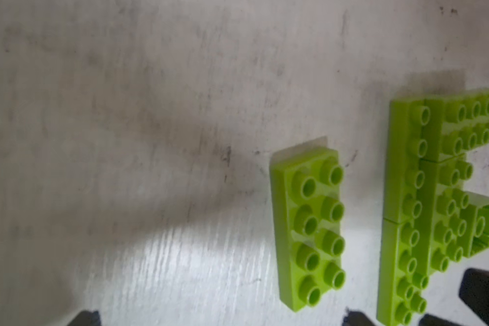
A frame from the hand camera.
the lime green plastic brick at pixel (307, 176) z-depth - 0.13 metres.
